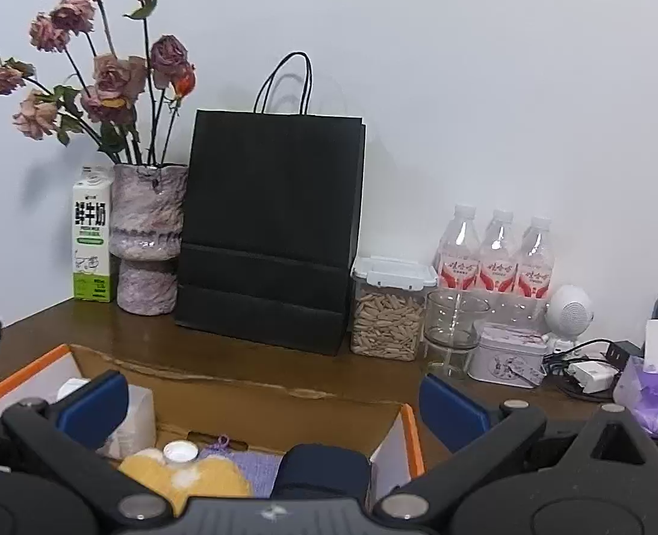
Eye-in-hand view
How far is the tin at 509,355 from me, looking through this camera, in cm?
Looks like 58.0 cm.
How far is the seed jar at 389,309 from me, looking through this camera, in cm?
Looks like 61.7 cm.
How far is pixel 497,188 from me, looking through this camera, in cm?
Looks like 66.5 cm.
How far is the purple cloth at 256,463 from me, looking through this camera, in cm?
Looks like 35.8 cm.
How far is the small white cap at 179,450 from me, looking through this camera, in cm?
Looks like 35.3 cm.
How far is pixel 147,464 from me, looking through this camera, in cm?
Looks like 26.6 cm.
